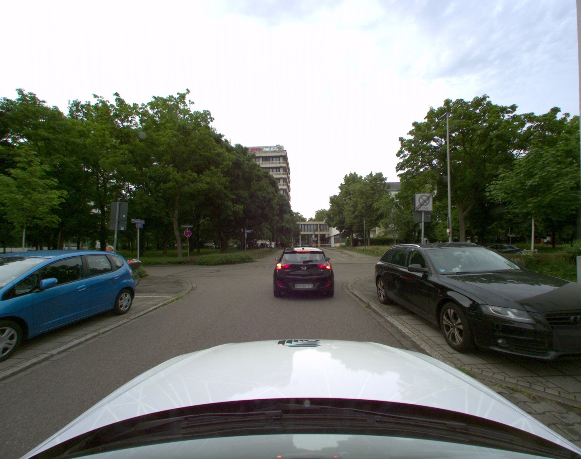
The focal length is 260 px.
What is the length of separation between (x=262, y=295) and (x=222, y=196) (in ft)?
60.3

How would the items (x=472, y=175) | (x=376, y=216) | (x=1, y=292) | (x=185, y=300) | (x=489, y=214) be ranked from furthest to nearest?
(x=376, y=216) → (x=489, y=214) → (x=472, y=175) → (x=185, y=300) → (x=1, y=292)

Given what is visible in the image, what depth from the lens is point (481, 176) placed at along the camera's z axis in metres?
21.4

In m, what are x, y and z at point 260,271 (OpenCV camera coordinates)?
(-1.79, 2.42, 14.85)

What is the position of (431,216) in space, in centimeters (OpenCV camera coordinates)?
(2098, -193, 3802)

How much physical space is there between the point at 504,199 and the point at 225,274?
51.2 feet

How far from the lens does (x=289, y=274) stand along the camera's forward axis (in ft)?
22.9

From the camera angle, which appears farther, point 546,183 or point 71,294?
point 546,183

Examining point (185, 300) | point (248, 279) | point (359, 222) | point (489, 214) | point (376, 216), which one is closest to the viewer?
point (185, 300)

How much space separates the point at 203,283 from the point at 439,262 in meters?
9.14

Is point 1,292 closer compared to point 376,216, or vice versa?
point 1,292

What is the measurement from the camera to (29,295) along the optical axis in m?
4.00

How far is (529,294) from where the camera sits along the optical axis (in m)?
2.88

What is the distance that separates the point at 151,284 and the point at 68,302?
21.0 ft

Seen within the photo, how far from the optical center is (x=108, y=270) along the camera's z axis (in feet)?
19.9

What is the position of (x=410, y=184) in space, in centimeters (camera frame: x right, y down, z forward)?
(1278, -469, 2723)

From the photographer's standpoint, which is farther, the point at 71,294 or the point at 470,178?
the point at 470,178

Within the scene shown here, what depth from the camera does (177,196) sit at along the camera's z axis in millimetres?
22779

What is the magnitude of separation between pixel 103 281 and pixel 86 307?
0.63 m

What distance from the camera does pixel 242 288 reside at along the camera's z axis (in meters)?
9.26

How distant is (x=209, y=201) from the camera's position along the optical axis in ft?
101

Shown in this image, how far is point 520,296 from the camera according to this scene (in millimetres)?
2822

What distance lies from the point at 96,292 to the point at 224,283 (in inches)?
219
